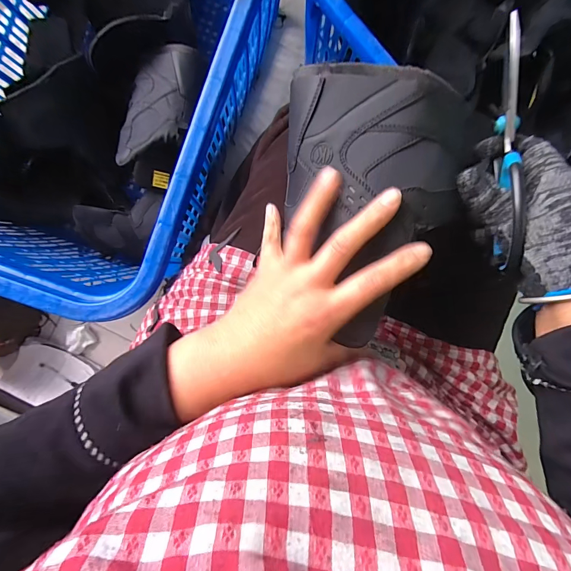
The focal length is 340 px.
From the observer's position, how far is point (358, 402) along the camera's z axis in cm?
21.7

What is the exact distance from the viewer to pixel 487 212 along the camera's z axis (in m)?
0.27

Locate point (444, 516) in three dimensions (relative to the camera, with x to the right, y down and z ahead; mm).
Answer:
(70, 102, 152)

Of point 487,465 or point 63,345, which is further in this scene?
point 63,345

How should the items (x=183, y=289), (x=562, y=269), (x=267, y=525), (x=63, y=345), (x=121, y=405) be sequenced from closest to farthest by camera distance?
(x=267, y=525)
(x=121, y=405)
(x=562, y=269)
(x=183, y=289)
(x=63, y=345)

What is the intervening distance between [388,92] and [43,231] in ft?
2.82

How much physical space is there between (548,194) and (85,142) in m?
0.72

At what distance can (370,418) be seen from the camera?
0.650 ft

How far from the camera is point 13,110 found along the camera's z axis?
1.938 ft

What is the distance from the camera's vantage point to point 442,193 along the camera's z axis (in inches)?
10.49

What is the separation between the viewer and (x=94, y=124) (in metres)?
0.65

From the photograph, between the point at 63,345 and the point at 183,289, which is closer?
the point at 183,289

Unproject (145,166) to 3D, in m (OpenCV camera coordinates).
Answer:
(-0.270, -0.230, 0.664)

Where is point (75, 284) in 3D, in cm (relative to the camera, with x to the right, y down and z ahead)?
(-29.7, -0.1, 48.7)

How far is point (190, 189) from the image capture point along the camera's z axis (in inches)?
17.75

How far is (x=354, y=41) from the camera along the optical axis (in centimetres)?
47.6

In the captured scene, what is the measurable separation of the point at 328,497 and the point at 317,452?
2.2 cm

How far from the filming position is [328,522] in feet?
0.45

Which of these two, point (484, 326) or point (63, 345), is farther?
point (63, 345)

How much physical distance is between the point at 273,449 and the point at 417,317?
0.34m

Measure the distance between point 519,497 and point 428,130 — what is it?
0.775 feet

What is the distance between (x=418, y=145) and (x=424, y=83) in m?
0.04

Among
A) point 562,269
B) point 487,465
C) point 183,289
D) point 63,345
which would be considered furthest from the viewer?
point 63,345
